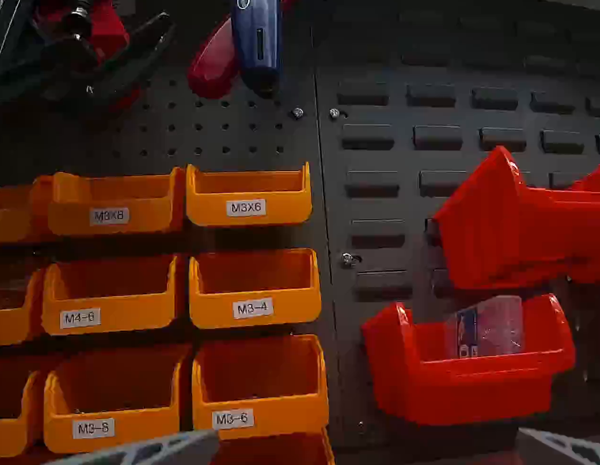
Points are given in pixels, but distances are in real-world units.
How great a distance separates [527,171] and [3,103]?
459 mm

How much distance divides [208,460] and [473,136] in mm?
454

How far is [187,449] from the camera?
0.308ft

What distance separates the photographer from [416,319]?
0.407 m

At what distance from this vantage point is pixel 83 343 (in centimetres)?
36.7

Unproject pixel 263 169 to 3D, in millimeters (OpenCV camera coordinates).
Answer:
(-35, -61, 452)

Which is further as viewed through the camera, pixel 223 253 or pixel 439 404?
pixel 223 253

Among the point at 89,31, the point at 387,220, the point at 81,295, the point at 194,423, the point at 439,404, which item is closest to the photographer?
the point at 439,404

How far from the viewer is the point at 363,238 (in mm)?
432

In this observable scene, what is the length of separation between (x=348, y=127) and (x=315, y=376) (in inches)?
9.84

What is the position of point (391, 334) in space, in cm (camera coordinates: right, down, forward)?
(5.8, 6.5, 29.1)

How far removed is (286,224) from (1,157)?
0.993ft

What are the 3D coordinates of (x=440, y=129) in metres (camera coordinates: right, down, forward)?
(0.141, -0.108, 0.472)

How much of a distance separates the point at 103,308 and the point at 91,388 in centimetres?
7.9

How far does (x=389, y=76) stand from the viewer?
1.625 feet

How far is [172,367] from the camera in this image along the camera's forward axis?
362mm

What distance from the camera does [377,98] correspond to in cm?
48.3

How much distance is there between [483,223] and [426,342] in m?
0.116

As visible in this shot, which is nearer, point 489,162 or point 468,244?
point 489,162

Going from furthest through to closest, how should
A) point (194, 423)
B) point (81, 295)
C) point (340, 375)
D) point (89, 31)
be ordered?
point (340, 375)
point (81, 295)
point (89, 31)
point (194, 423)

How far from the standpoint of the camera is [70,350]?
1.198 feet

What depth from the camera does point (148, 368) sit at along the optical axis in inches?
14.25

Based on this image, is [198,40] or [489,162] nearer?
[489,162]
